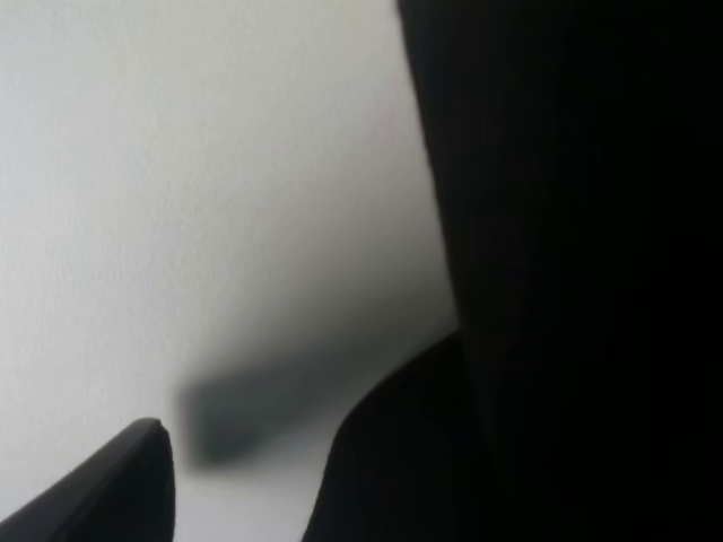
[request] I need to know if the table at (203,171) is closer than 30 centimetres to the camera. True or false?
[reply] true
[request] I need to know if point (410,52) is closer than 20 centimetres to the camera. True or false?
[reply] true
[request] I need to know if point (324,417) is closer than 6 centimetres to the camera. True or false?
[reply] false
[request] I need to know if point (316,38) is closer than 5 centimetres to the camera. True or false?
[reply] false
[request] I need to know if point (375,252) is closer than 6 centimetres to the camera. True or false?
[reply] false
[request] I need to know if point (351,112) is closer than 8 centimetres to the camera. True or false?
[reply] false
